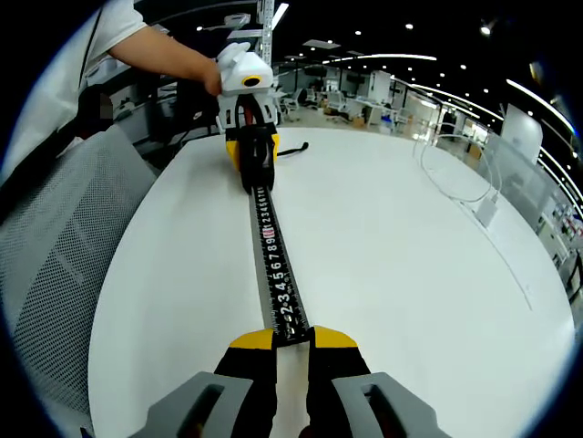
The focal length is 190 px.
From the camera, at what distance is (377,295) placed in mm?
153

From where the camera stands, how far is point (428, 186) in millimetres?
320

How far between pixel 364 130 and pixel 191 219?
431.2 cm

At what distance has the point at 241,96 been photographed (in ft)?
0.79

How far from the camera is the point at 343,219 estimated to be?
0.740 ft

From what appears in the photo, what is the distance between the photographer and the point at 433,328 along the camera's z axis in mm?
124

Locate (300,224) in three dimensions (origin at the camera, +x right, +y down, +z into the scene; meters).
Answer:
(0.007, -0.008, 0.215)

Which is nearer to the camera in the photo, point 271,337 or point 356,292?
point 271,337

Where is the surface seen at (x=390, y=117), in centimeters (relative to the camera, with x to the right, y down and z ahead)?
(232.8, -279.0, 364.7)

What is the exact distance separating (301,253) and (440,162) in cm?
60.5

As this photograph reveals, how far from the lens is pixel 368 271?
172 millimetres

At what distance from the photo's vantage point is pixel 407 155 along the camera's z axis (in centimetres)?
45.1

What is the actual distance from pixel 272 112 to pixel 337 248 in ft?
0.77

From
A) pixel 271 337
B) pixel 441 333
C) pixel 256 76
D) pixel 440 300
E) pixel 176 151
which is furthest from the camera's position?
pixel 176 151

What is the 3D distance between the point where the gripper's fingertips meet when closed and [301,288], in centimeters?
3.5

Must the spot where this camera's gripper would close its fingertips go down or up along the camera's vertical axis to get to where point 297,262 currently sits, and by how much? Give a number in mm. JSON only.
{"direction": "up", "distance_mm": 34}

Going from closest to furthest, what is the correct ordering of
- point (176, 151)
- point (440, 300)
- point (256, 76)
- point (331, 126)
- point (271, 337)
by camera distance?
point (271, 337)
point (440, 300)
point (256, 76)
point (176, 151)
point (331, 126)

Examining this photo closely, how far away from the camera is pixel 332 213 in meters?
0.23

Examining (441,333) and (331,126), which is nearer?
(441,333)

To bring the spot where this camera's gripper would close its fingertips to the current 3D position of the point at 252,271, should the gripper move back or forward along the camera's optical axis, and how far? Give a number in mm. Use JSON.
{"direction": "forward", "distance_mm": 42}

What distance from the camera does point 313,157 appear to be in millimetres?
361

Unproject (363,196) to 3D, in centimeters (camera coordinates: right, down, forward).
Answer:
(10.0, -5.2, 26.6)

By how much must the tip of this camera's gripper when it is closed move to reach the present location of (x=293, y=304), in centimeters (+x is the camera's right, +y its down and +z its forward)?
(-0.4, -1.3, 0.0)

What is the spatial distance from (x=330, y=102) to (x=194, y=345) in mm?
5220

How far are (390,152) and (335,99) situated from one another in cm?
476.6

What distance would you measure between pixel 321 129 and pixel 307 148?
0.21 meters

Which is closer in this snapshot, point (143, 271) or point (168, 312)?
point (168, 312)
